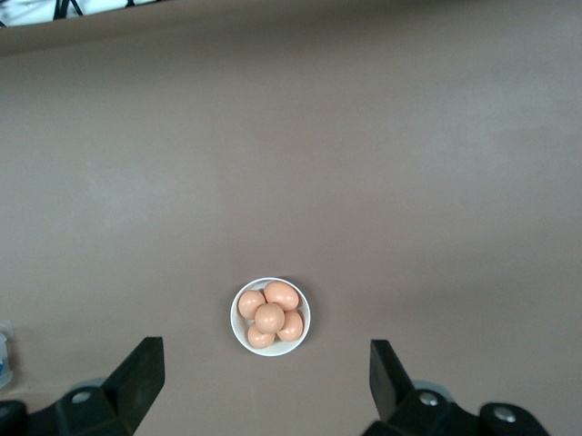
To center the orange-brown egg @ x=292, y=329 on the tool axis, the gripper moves 0.5 inches to the right and 5.6 inches down.
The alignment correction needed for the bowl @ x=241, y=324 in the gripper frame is 2.5 inches to the left and 5.6 inches down.
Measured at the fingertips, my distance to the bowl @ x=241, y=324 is 15.4 inches.
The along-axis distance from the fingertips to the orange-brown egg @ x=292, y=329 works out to 13.3 inches.
